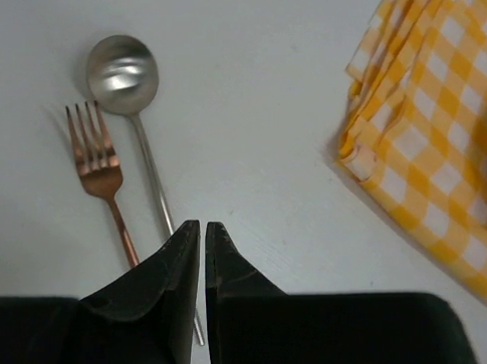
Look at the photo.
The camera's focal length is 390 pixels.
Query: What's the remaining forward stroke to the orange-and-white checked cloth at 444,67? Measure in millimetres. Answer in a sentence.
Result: Looking down the gripper's axis, the fingertips are behind the orange-and-white checked cloth at 444,67 by 241 millimetres.
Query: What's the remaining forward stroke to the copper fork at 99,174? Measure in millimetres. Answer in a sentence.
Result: Looking down the gripper's axis, the fingertips are behind the copper fork at 99,174 by 79 millimetres.
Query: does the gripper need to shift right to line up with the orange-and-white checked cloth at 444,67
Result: yep
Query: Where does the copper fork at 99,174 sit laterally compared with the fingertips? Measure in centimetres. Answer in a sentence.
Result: For the fingers to line up with the copper fork at 99,174, the hand should shift 7 centimetres left.
